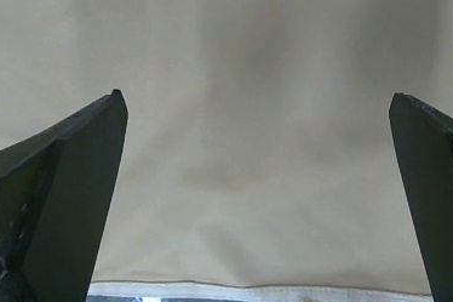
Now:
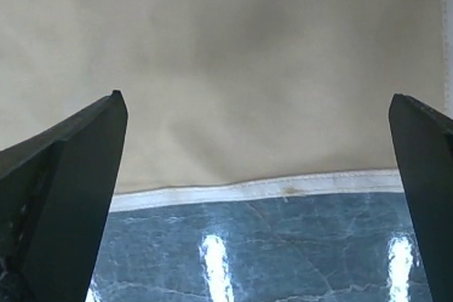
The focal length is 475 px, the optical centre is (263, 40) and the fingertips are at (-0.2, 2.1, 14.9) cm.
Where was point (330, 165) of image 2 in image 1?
[346, 281]
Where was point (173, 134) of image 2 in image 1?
[200, 237]
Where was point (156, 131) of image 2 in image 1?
[185, 232]
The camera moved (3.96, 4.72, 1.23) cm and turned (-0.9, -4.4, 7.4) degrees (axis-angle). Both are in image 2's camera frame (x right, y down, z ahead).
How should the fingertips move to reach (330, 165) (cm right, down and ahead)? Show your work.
Same point in image 1: (346, 281)
Lens distortion: small
Corrected for the turn = (346, 281) rotated by (0.9, 4.4, -7.4) degrees = (414, 261)
Shift in y = 261 - 165 = 96 px
Pixels from centre = 261 - 40 = 221 px
Depth = (focal length × move down - pixels from centre × move ahead) / shift = (475 × 4.72 - 221 × 1.23) / 96 = (2242 - 271.83) / 96 = 1970.17 / 96 = 20.5 cm
Right of the camera = (x - centre x) × depth / focal length = (330 - 263) × 20.5 / 475 = 2.9 cm
Down from the camera = (y - centre y) × depth / focal length = (165 - 40) × 20.5 / 475 = 5.4 cm
Offset = (right, down, depth) - fingertips = (2.9, 5.4, 20.5) - (-0.2, 2.1, 14.9) = (3.1, 3.3, 5.6) cm
If I closed now, would that point be between the fingertips? no
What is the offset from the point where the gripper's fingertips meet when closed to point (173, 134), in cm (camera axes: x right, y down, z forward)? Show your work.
Same point in image 1: (200, 237)
Lens distortion: small
Corrected for the turn = (200, 237) rotated by (0.9, 4.4, -7.4) degrees = (262, 231)
Shift in y = 231 - 134 = 97 px
Pixels from centre = 231 - 40 = 191 px
Depth = (focal length × move down - pixels from centre × move ahead) / shift = (475 × 4.72 - 191 × 1.23) / 97 = (2242 - 234.93) / 97 = 2007.07 / 97 = 20.7 cm
Right of the camera = (x - centre x) × depth / focal length = (173 - 263) × 20.7 / 475 = -3.9 cm
Down from the camera = (y - centre y) × depth / focal length = (134 - 40) × 20.7 / 475 = 4.1 cm
Offset = (right, down, depth) - fingertips = (-3.9, 4.1, 20.7) - (-0.2, 2.1, 14.9) = (-3.7, 2.0, 5.8) cm
If I closed now, would that point be between the fingertips? no
